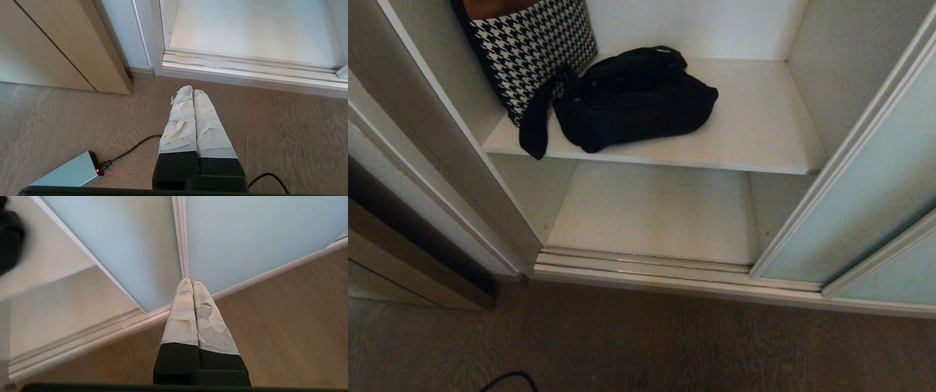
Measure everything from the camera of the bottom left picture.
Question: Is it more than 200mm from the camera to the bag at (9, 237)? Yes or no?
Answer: yes

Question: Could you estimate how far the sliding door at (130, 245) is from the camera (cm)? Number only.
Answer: 44.8

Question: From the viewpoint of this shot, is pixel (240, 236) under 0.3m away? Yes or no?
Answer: no

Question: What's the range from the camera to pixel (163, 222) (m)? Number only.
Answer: 0.423

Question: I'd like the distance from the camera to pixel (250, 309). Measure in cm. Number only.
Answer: 99.2

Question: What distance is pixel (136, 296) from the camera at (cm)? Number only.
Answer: 70.9

